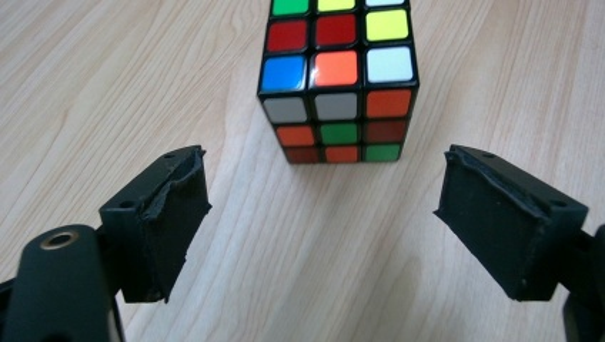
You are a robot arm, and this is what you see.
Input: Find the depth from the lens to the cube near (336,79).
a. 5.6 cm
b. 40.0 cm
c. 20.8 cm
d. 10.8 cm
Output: d
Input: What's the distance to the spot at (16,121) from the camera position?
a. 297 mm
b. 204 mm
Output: b
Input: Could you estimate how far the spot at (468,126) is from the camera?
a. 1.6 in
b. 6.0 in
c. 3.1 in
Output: b
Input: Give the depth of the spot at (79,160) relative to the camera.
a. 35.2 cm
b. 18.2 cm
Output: b
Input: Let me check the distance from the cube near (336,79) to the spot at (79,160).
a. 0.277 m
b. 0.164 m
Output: b
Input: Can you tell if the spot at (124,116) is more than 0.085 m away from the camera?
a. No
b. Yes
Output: b
